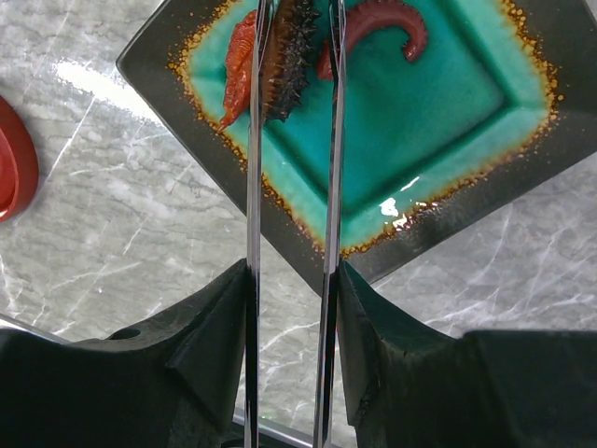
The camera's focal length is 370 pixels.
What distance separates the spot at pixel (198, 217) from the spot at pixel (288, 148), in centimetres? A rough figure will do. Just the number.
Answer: 9
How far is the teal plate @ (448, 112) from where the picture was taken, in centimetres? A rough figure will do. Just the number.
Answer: 21
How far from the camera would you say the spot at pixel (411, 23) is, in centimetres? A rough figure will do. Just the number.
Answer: 19
